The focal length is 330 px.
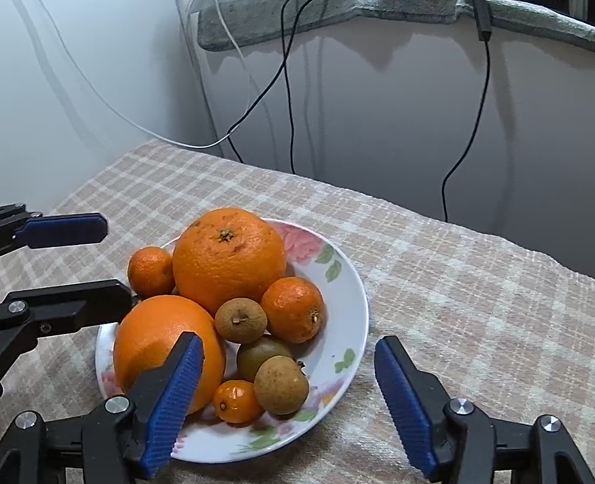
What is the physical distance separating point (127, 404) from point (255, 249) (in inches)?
5.32

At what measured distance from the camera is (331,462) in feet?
0.49

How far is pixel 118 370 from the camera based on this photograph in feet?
0.48

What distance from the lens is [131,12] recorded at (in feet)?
1.30

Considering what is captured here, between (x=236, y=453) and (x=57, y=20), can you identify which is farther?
(x=57, y=20)

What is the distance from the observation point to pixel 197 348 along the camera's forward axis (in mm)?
108

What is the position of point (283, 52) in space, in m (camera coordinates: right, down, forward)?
(-0.019, -0.275, 0.426)

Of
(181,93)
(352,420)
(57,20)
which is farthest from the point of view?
(181,93)

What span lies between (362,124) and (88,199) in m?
0.40

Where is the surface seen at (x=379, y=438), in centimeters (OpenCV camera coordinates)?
(4.6, 10.7, 15.5)

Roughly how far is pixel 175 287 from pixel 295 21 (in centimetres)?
36.6

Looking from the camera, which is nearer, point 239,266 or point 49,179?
point 239,266

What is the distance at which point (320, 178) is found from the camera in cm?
55.3

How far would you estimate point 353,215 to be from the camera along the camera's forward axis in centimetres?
29.7

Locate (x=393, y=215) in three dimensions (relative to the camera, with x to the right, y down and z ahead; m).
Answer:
(0.086, -0.024, 0.288)

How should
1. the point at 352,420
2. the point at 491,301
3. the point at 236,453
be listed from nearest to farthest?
the point at 236,453
the point at 352,420
the point at 491,301

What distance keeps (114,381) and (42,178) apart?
39.4 cm

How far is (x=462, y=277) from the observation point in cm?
22.8

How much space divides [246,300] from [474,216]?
1.197 feet

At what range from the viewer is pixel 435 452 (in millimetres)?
62

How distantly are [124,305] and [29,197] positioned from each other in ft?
1.42

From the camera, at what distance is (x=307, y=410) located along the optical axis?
148 millimetres

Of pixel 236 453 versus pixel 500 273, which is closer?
pixel 236 453
